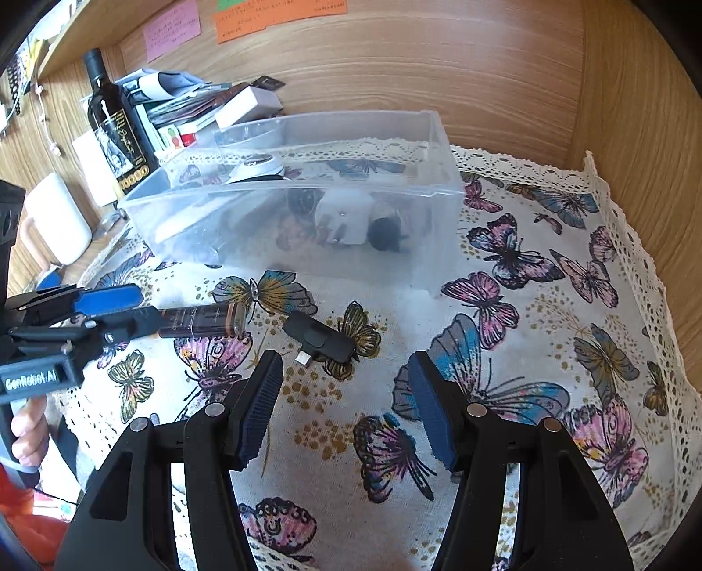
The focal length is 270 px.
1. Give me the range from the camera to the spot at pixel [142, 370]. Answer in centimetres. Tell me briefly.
The z-distance from the camera to the spot at pixel [142, 370] is 14.5 cm.
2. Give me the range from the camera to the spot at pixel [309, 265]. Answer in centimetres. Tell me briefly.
The z-distance from the camera to the spot at pixel [309, 265] is 17.6 cm.
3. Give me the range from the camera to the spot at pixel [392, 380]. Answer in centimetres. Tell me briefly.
The z-distance from the camera to the spot at pixel [392, 380] is 13.3 cm.
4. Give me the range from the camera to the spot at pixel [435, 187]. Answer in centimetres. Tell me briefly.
The z-distance from the camera to the spot at pixel [435, 187] is 11.2 cm.
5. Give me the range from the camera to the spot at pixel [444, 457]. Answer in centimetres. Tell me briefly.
The z-distance from the camera to the spot at pixel [444, 457] is 6.6 cm.
